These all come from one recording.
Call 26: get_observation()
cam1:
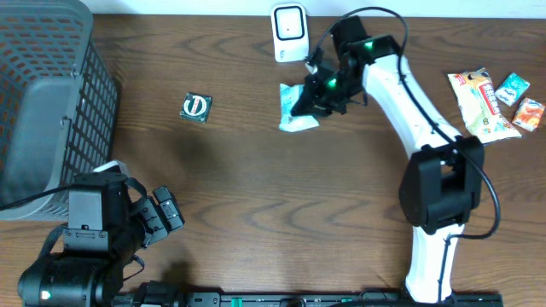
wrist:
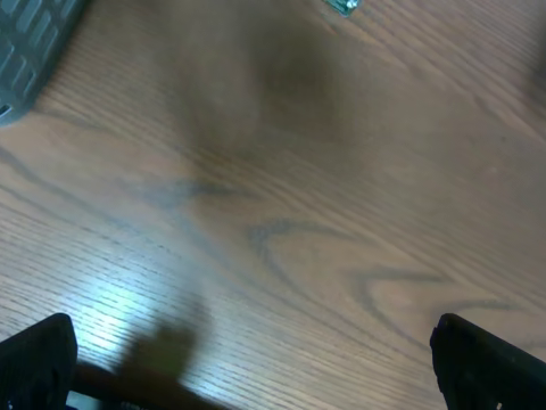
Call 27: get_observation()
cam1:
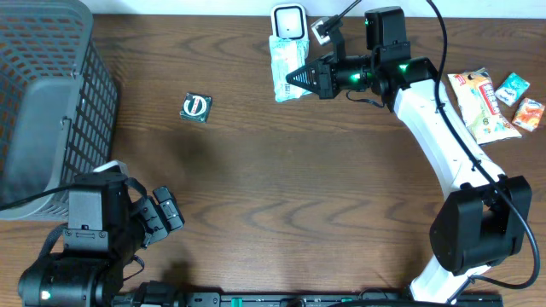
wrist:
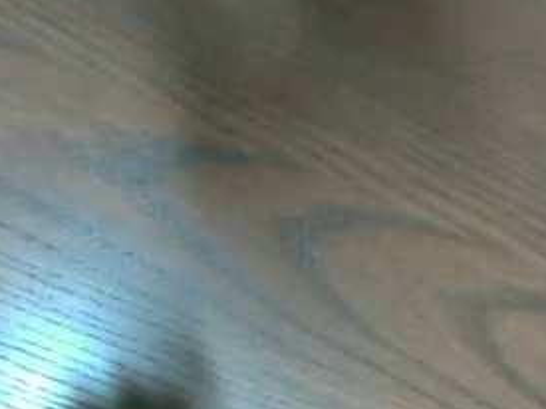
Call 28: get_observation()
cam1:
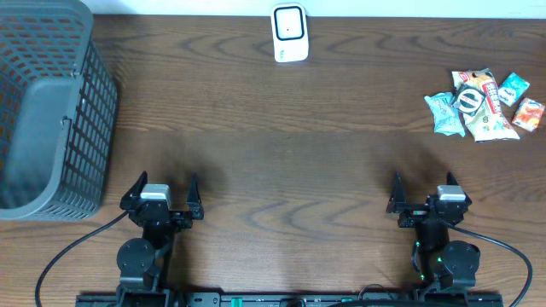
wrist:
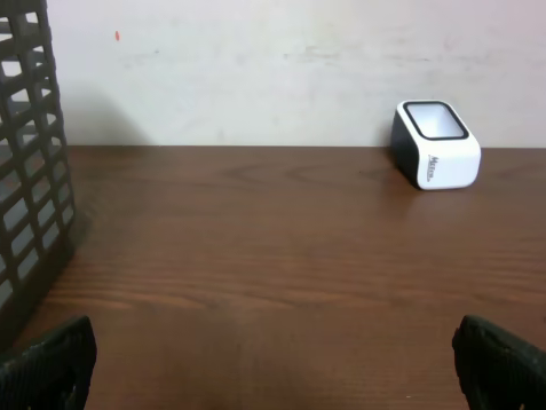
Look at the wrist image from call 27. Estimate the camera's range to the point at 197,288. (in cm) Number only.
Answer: 33.4
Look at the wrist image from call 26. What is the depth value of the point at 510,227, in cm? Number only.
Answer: 42.0
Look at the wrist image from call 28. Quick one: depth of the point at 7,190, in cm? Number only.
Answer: 25.3
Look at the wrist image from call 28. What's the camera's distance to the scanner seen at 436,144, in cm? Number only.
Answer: 46.4
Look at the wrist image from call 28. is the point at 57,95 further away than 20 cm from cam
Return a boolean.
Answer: True
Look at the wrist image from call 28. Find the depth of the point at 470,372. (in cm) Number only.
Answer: 8.8
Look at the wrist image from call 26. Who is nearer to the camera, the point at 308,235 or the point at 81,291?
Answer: point at 81,291
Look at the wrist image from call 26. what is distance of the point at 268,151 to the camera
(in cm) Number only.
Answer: 35.0
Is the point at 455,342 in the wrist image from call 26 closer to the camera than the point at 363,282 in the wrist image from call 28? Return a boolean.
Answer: True
